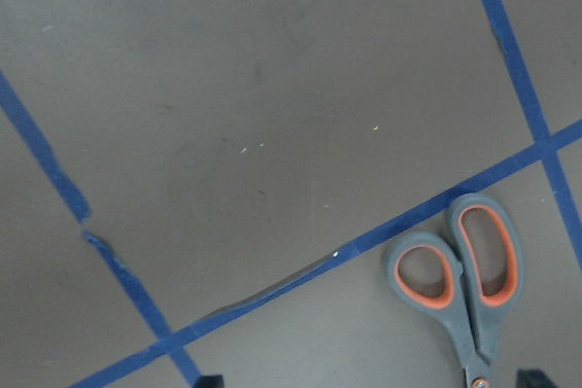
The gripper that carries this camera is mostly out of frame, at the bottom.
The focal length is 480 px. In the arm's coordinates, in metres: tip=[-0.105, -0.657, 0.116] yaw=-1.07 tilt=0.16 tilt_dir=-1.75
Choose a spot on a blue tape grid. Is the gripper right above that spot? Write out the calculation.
Blue tape grid: at (546, 146)
Going straight down, the gripper lands at: (328, 271)
Gap right in the image ≈ 0.125 m
Gap up in the image ≈ 0.066 m
Image right, in the arm's axes = (cos(yaw), sin(yaw)) = (cos(-1.07), sin(-1.07)) = (0.480, -0.877)
Image up, in the arm's axes = (-sin(yaw), cos(yaw)) = (0.877, 0.480)
Move = gap right × image right + gap up × image up = 0.125 × (0.480, -0.877) + 0.066 × (0.877, 0.480) = (0.118, -0.078) m
New position = tip + move = (-0.105, -0.657) + (0.118, -0.078) = (0.013, -0.735) m
Distance to move = √(0.118² + (-0.078)²) = 0.141 m
Lined up (within 0.02 m)? 0.141 ≥ 0.02, so no
